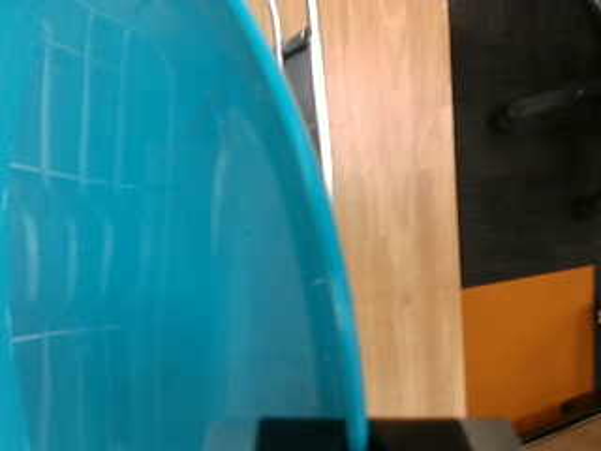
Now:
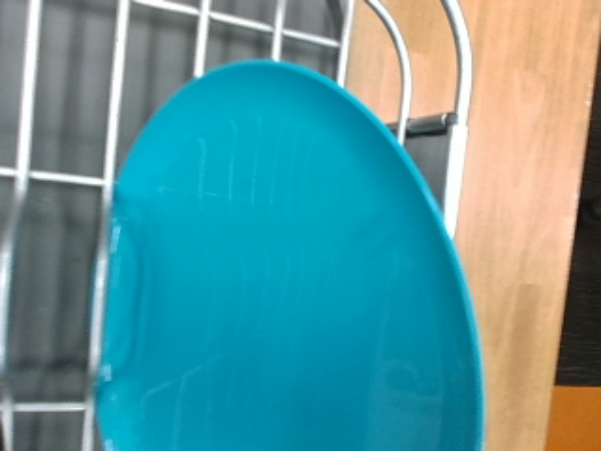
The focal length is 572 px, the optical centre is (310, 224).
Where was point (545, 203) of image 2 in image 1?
[424, 100]
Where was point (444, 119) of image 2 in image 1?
[303, 34]
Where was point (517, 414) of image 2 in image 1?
[433, 277]
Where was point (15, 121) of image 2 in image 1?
out of view
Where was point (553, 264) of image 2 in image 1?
[439, 149]
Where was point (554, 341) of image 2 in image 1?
[453, 212]
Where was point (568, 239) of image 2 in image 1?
[448, 126]
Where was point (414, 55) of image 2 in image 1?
out of view
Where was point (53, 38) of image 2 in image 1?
out of view
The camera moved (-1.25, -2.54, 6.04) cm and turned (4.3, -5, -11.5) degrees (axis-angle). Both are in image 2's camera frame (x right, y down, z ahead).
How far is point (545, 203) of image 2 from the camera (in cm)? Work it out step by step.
Same point in image 1: (424, 100)
Lens distortion: small
With the camera's turn undone = (424, 100) rotated by (-4.3, 5, 11.5) degrees = (494, 172)
Disparity in x = 494 - 545 = -51 px
Pixels from centre = 494 - 310 = 184 px
Depth = (focal length × move right - pixels from centre × move ahead) / disparity = (572 × (-1.25) - 184 × 6.04) / (-51) = (-715 - 1111.36) / (-51) = -1826.36 / (-51) = 35.8 cm
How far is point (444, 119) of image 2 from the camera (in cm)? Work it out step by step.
Same point in image 1: (303, 34)
Lens distortion: small
With the camera's turn undone = (303, 34) rotated by (-4.3, 5, 11.5) degrees = (386, 87)
Disparity in x = 386 - 444 = -58 px
Pixels from centre = 386 - 310 = 76 px
Depth = (focal length × move right - pixels from centre × move ahead) / disparity = (572 × (-1.25) - 76 × 6.04) / (-58) = (-715 - 459.04) / (-58) = -1174.04 / (-58) = 20.2 cm
